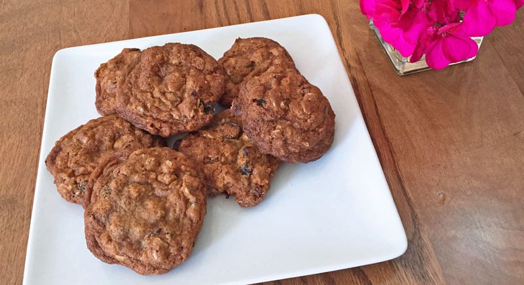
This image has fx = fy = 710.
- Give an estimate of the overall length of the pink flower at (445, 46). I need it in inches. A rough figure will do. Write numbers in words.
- two inches
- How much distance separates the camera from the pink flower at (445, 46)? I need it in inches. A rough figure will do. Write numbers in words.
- twenty-three inches
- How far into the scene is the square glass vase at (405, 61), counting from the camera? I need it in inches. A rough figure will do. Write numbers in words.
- twenty-four inches
